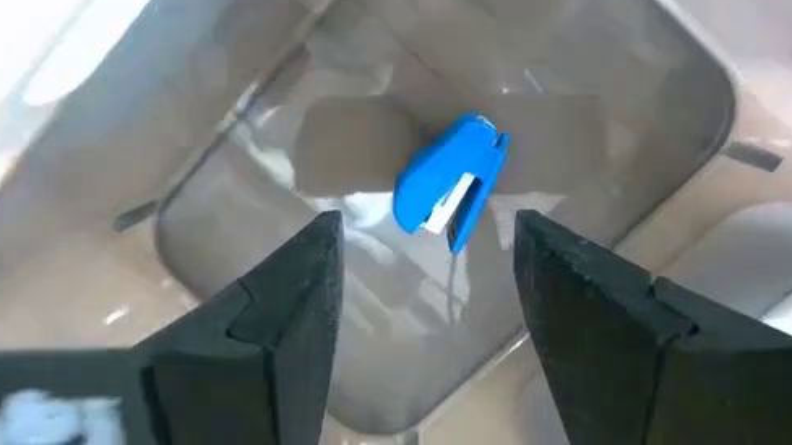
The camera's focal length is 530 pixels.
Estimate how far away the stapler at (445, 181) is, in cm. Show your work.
Physical size ≈ 3.7 cm
Endpoints: (424, 225), (479, 115)
Size in pixels = √((479 − 424)² + (225 − 115)²) = 123 px
Depth = focal length × physical size ÷ size in pixels = 530 × 3.7 ÷ 123 = 15.9 cm
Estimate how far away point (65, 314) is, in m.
0.197
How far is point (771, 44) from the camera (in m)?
0.157
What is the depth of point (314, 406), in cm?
8.1
